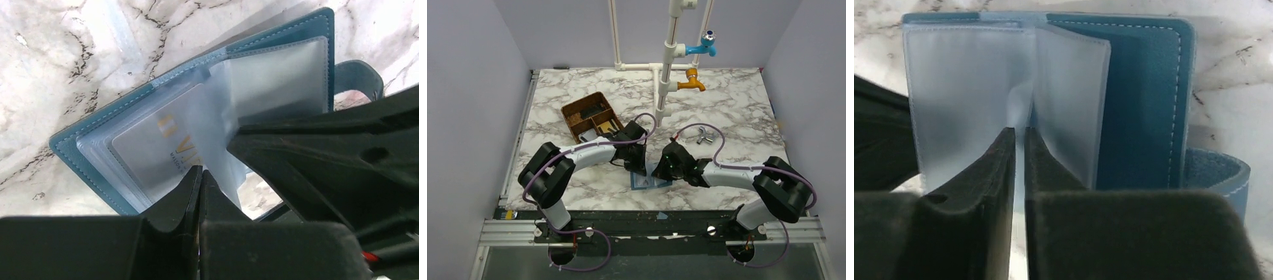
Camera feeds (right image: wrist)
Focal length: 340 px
Input: How far off is the card holder at (1143, 98) from whoever took this picture (millimeters)?
Output: 104
Input: Left or right of the gripper: the card holder at (1143, 98)?
Output: right
